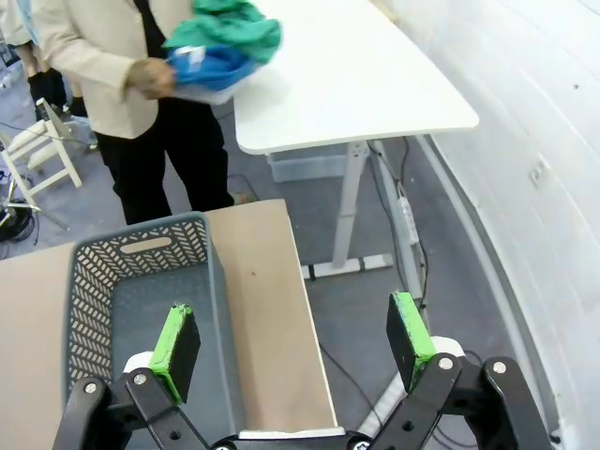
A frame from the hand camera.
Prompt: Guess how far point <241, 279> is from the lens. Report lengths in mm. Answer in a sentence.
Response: The camera sees point <241, 279> at a depth of 529 mm.

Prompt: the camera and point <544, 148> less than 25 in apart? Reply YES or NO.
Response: NO.

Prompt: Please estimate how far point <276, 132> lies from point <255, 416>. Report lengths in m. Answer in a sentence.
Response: Between point <276, 132> and point <255, 416>, the distance is 0.56 m.

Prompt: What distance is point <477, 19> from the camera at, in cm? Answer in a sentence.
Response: Point <477, 19> appears at a camera distance of 116 cm.

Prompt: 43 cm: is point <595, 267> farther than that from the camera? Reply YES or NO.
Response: YES.

